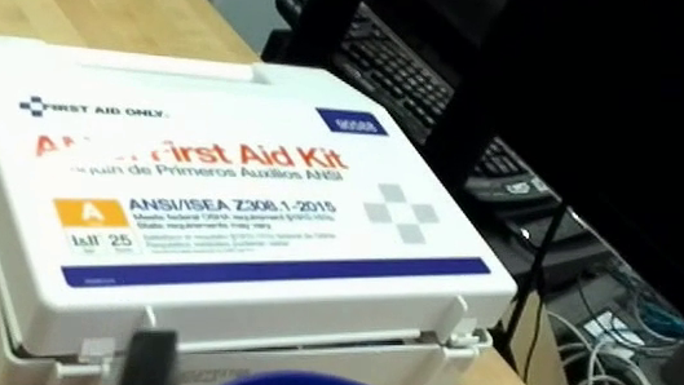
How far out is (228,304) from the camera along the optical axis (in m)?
0.34

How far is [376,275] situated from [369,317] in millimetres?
18

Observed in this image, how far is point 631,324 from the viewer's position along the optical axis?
6.555 feet

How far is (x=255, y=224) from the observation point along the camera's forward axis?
38.7cm

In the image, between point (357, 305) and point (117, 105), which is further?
point (117, 105)

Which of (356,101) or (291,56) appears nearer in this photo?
(356,101)

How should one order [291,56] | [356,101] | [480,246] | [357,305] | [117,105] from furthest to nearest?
[291,56] → [356,101] → [480,246] → [117,105] → [357,305]

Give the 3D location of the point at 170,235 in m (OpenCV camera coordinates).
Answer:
(-0.066, 0.017, 0.360)

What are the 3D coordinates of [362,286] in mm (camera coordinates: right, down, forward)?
(8, 38, 380)

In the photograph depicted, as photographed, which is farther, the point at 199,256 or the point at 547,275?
the point at 547,275

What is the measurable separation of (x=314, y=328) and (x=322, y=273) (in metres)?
0.02

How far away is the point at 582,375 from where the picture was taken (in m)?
1.90

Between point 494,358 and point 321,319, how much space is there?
0.16 metres

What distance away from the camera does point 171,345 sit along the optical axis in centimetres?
14.6

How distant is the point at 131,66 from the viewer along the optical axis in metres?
0.48

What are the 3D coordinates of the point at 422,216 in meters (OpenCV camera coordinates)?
(0.036, 0.011, 0.442)

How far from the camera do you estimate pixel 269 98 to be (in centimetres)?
47.0

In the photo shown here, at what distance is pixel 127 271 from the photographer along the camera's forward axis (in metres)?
0.34

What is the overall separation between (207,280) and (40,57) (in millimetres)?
154

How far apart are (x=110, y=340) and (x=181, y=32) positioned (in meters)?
0.35

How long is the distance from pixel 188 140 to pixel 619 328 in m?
1.71

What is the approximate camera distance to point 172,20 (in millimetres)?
644

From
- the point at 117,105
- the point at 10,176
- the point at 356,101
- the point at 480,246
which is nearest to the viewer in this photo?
the point at 10,176
